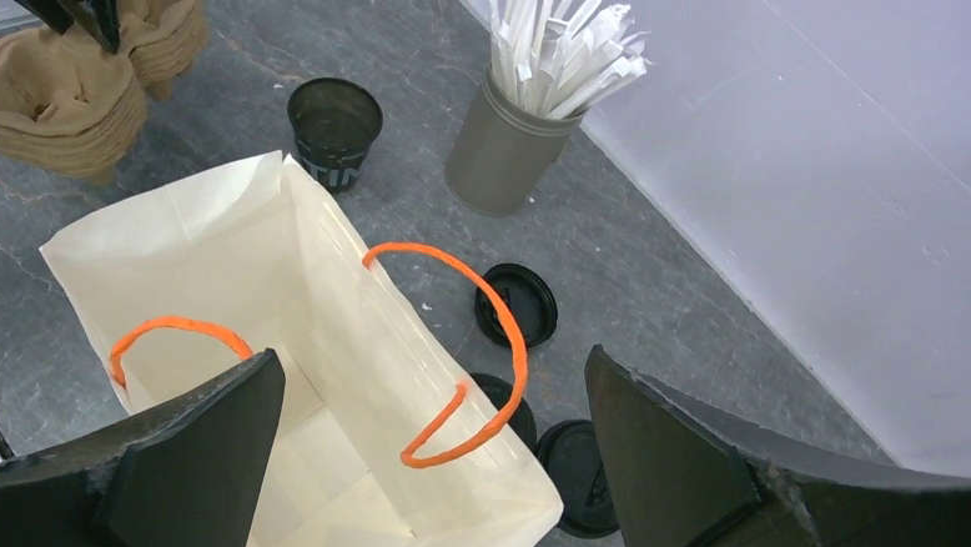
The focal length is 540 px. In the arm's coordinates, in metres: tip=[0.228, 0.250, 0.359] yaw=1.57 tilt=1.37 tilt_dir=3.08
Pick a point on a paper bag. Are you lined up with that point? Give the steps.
Paper bag: at (230, 249)
Spot straight below the gripper: (328, 505)
Offset right in the picture ≈ -0.078 m
Offset up in the picture ≈ 0.101 m
Picture right, in the arm's axes = (cos(yaw), sin(yaw)) = (cos(1.57), sin(1.57)) = (0.001, 1.000)
Picture up, in the arm's axes = (-sin(yaw), cos(yaw)) = (-1.000, 0.001)
Move = offset right × picture right + offset up × picture up = -0.078 × (0.001, 1.000) + 0.101 × (-1.000, 0.001) = (-0.101, -0.078) m
New position = tip + move = (0.228, 0.250) + (-0.101, -0.078) = (0.127, 0.172) m
Length of the move = √((-0.101)² + (-0.078)²) = 0.128 m
Lined up (within 0.02 m)? 0.128 ≥ 0.02, so no
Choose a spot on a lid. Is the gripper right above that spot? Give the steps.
Lid: at (568, 452)
Spot straight below the gripper: (328, 505)
Offset right in the picture ≈ 0.172 m
Offset up in the picture ≈ 0.032 m
Picture right, in the arm's axes = (cos(yaw), sin(yaw)) = (cos(1.57), sin(1.57)) = (0.001, 1.000)
Picture up, in the arm's axes = (-sin(yaw), cos(yaw)) = (-1.000, 0.001)
Move = offset right × picture right + offset up × picture up = 0.172 × (0.001, 1.000) + 0.032 × (-1.000, 0.001) = (-0.032, 0.172) m
New position = tip + move = (0.228, 0.250) + (-0.032, 0.172) = (0.196, 0.422) m
Length of the move = √((-0.032)² + 0.172²) = 0.175 m
Lined up (within 0.02 m)? 0.175 ≥ 0.02, so no
